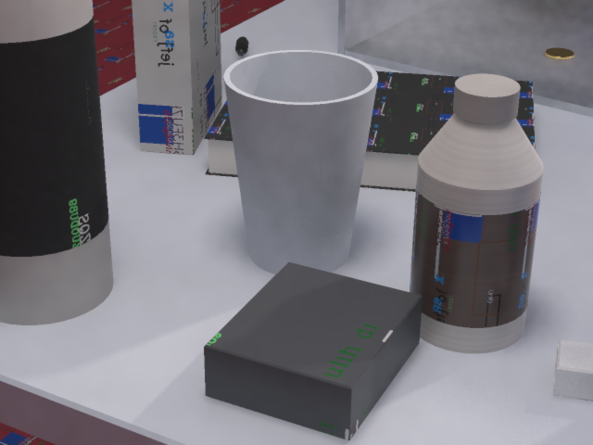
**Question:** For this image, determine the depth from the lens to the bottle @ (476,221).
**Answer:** 53.6 cm

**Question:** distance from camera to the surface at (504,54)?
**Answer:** 93.8 cm

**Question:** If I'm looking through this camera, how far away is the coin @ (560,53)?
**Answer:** 93.5 cm

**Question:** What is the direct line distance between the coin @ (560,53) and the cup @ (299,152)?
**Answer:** 41.8 cm

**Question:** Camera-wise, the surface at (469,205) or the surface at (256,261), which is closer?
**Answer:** the surface at (469,205)

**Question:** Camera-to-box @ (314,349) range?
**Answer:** 52.1 cm

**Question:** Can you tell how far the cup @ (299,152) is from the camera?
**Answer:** 58.8 cm

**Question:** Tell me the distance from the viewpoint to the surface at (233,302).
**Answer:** 61.0 cm

